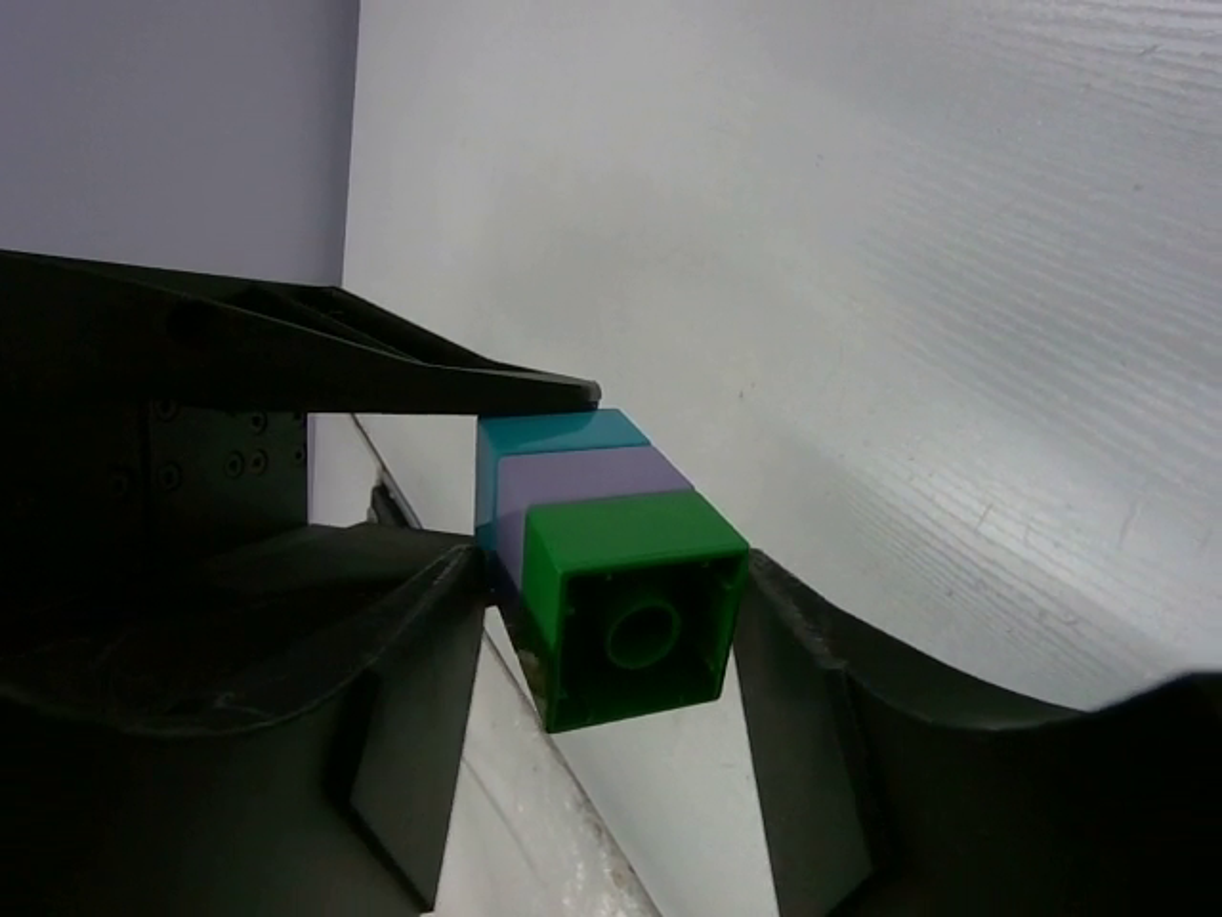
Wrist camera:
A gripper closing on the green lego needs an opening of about 3.4 centimetres.
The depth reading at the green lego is 11.7 centimetres.
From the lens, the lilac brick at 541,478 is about 13.1 centimetres away.
